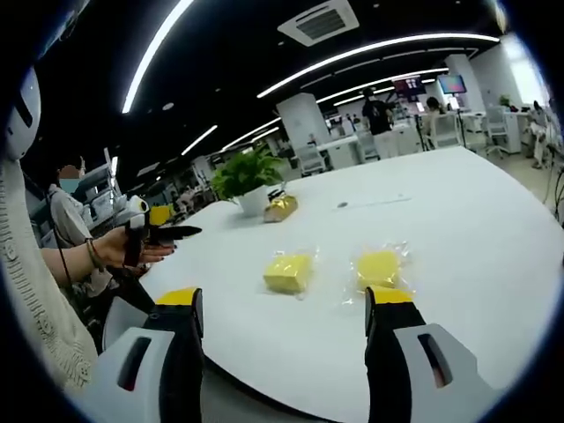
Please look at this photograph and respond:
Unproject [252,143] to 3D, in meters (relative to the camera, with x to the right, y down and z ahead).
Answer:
(-0.914, -1.934, 5.229)

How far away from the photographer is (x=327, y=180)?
1046mm

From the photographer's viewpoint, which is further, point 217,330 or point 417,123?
point 417,123

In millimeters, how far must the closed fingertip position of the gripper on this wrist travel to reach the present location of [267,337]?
215

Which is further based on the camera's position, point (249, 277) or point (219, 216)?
point (219, 216)

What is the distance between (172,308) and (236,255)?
0.550 meters

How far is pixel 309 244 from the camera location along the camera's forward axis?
1.631 feet

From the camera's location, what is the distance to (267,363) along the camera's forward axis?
0.210 metres

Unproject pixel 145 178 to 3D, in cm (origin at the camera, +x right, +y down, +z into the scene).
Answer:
(-432.2, -94.5, 463.7)

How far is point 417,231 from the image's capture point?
0.342 meters

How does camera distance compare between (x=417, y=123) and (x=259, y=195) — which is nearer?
(x=259, y=195)

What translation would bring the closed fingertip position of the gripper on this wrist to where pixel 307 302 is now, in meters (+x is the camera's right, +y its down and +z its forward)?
(0.032, 0.118, 0.182)

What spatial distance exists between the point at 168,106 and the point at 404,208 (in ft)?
13.240

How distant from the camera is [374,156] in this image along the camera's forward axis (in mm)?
2857

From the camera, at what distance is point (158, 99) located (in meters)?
2.353

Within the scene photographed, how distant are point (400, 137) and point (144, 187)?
665.6 centimetres

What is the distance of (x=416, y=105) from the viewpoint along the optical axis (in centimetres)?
229.4

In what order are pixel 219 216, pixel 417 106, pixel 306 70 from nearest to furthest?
pixel 219 216 → pixel 417 106 → pixel 306 70

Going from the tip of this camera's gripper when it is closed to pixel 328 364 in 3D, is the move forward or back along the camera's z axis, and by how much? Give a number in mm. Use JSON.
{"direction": "forward", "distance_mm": 52}

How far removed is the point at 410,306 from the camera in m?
0.069

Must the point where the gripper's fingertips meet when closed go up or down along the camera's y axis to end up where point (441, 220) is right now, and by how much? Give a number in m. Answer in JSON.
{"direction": "up", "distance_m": 0.026}

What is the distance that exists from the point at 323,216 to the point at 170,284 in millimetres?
619

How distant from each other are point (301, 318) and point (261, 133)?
5.568 m

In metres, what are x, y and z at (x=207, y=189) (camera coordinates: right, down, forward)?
(-2.283, -0.561, 5.271)

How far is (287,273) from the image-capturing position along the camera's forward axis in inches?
13.77

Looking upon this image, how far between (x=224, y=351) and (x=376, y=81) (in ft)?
21.347

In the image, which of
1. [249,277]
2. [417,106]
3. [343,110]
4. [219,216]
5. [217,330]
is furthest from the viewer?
[343,110]
